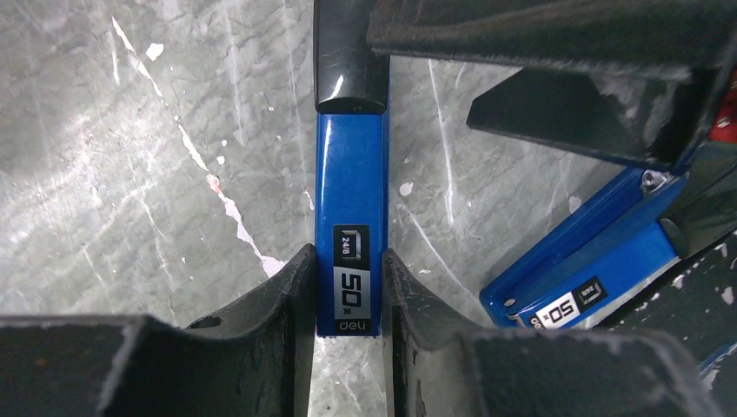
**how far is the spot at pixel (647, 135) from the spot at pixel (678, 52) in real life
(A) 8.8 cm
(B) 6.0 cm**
(A)

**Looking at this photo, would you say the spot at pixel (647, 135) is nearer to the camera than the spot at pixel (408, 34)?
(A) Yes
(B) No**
(B)

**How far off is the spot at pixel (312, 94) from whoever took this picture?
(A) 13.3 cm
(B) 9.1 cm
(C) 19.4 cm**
(C)

